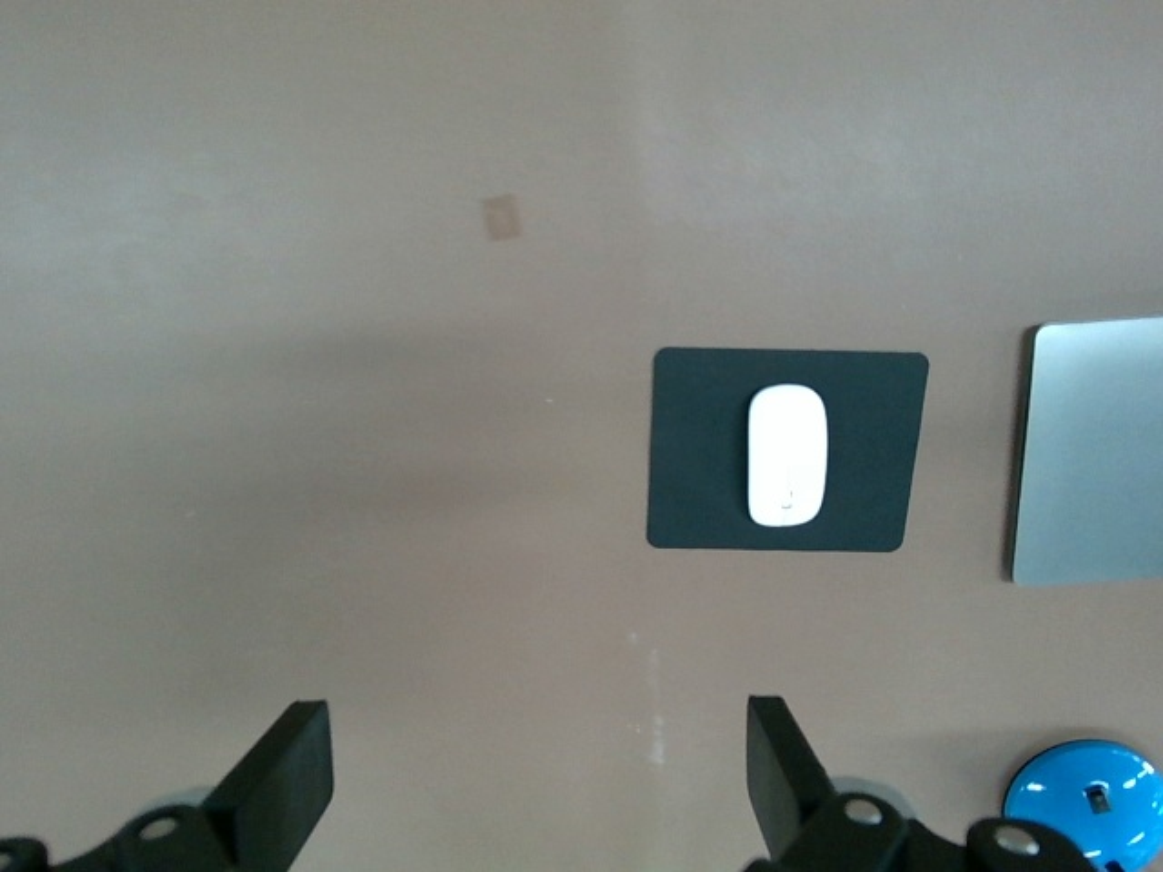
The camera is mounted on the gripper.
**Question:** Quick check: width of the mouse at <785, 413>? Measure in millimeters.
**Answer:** My estimate is 62mm.

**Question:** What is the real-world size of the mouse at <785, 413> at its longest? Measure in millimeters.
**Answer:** I'd put the mouse at <785, 413> at 113mm.

